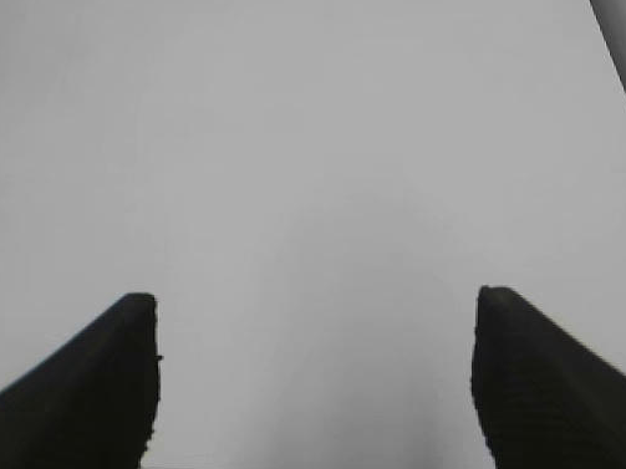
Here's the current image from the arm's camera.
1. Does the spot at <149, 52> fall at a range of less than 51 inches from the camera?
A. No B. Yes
B
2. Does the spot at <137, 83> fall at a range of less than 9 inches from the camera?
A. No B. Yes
A
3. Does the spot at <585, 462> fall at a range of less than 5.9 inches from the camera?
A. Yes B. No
A
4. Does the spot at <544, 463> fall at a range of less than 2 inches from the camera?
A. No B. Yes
A
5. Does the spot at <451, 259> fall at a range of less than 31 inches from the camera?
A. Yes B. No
A
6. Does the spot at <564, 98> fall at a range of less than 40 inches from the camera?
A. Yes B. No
A
